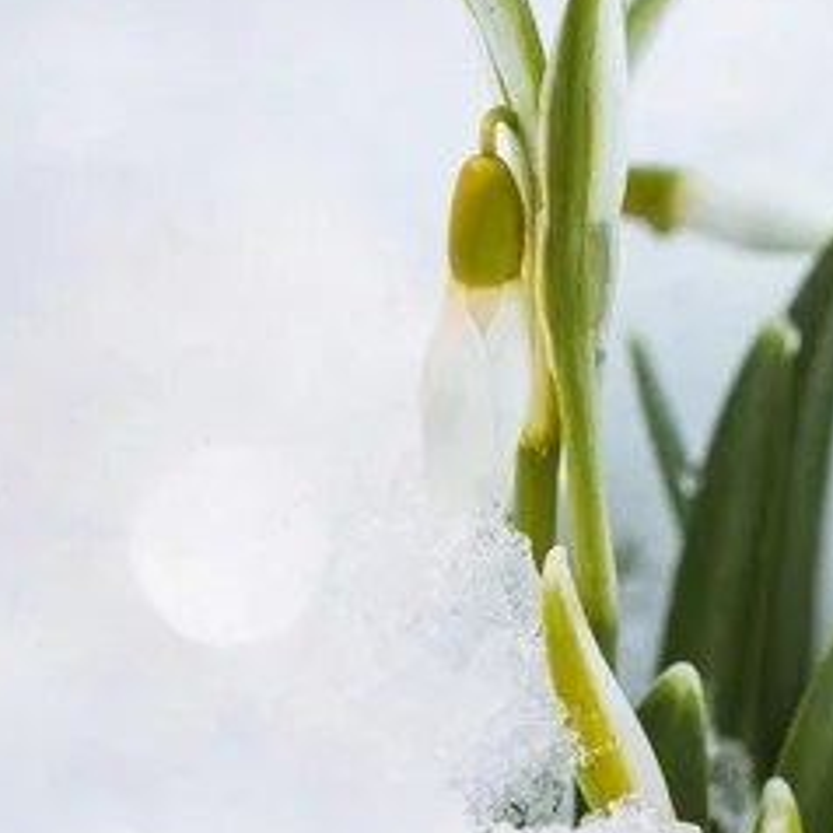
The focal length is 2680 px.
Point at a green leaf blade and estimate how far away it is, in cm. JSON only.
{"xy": [586, 243], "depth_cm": 17.5}
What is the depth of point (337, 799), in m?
0.183
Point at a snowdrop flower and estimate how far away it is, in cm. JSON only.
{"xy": [477, 341], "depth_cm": 17.9}
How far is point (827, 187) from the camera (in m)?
0.195
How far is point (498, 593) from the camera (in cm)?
18.3
